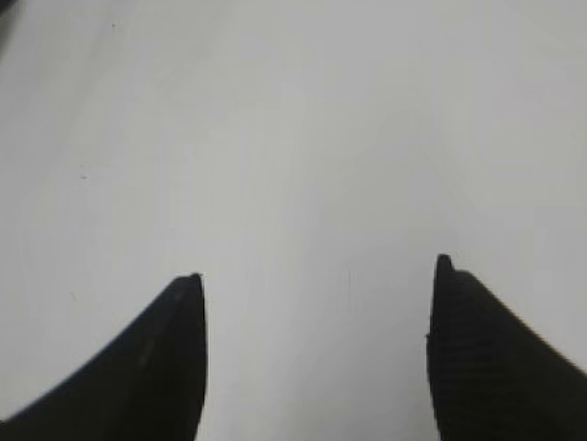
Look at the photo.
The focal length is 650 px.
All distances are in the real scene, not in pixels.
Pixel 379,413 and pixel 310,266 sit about 90 millimeters from each other.
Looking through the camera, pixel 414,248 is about 382 millimeters away.
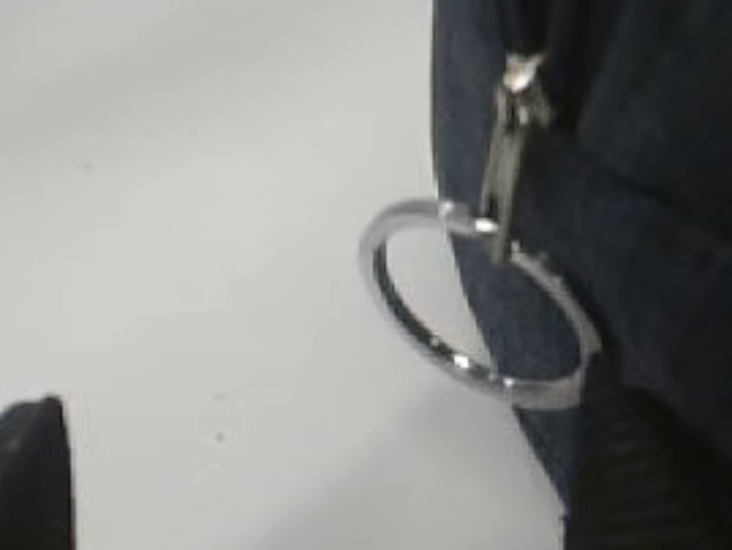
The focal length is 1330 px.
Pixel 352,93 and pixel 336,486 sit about 83 millimeters from each other.
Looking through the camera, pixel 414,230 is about 229 millimeters away.
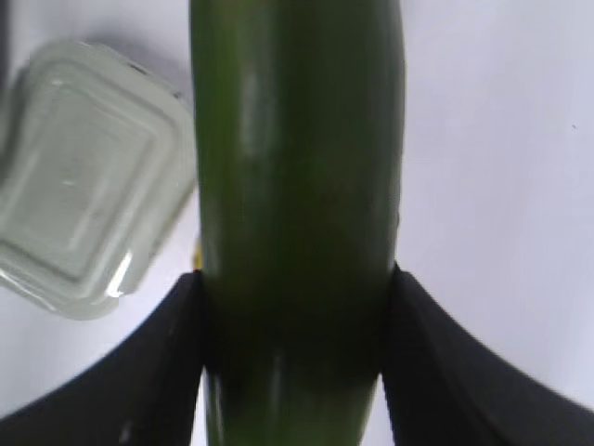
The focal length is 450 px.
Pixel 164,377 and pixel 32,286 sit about 218 millimeters from each other.
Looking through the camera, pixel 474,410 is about 63 millimeters away.
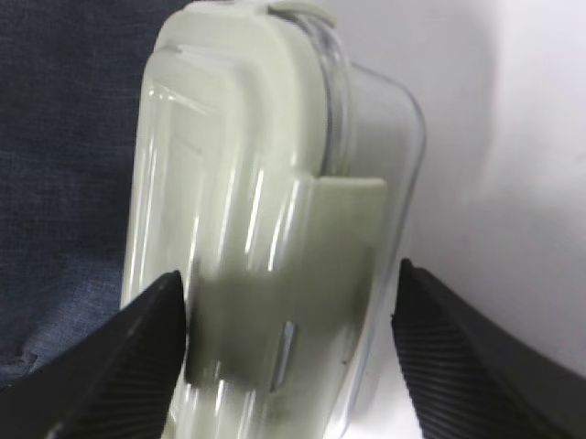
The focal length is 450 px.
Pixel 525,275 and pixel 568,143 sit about 33 millimeters from each other.
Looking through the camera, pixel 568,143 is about 101 millimeters away.
